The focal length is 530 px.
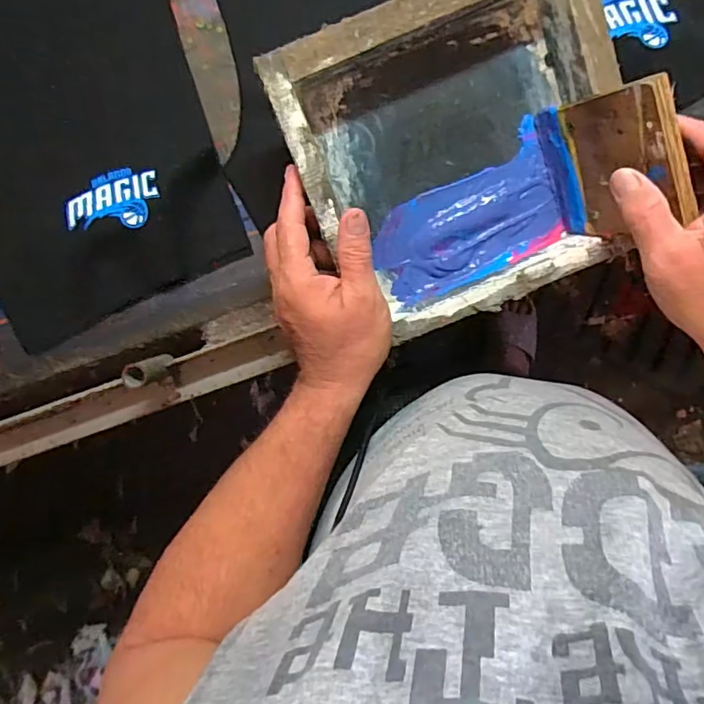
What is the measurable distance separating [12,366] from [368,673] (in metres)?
0.41

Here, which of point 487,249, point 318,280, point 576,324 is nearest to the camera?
point 318,280

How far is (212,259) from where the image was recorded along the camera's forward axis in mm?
465

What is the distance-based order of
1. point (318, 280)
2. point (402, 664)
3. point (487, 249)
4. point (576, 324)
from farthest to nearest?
1. point (576, 324)
2. point (487, 249)
3. point (318, 280)
4. point (402, 664)

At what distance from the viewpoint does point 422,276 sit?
0.44 metres

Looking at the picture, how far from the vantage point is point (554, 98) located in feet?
1.31

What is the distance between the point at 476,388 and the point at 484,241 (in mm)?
123

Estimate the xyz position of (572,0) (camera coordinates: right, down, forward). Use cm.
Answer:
(15.1, -24.2, 33.7)

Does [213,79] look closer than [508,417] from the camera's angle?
No

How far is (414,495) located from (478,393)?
4.34 inches

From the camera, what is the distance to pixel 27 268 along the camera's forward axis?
1.554ft

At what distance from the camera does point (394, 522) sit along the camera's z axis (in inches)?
13.14

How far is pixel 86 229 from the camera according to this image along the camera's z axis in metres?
0.46

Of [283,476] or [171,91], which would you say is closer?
[283,476]

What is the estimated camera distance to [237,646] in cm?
30.6

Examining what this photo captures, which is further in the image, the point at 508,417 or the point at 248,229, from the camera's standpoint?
the point at 248,229

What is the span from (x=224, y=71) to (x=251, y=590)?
0.43 meters

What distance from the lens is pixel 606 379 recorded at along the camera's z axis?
4.394 ft

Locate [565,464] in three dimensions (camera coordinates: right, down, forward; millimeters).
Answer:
(135, 69, 340)

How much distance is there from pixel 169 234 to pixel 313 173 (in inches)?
6.45

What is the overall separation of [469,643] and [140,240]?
39.0cm

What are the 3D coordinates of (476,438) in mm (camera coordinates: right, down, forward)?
(86, 58, 371)

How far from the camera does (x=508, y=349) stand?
4.331 ft
